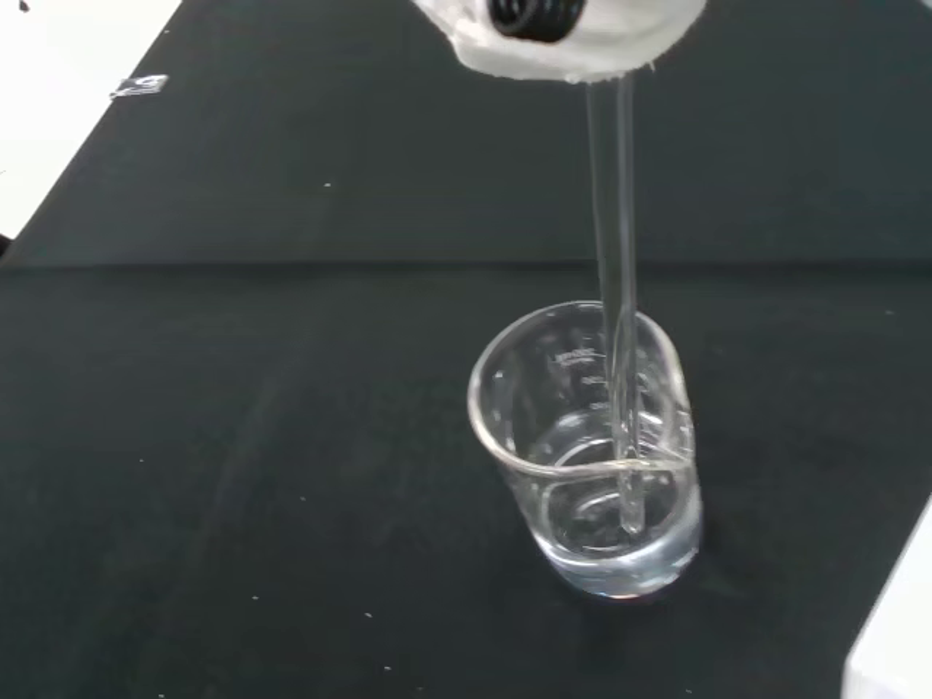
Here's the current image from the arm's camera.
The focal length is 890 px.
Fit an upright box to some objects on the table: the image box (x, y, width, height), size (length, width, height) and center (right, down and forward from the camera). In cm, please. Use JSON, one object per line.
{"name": "clear glass beaker", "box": [467, 301, 235, 298], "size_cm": [6.9, 6.6, 9.8], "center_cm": [4.6, 4.0, 31.9]}

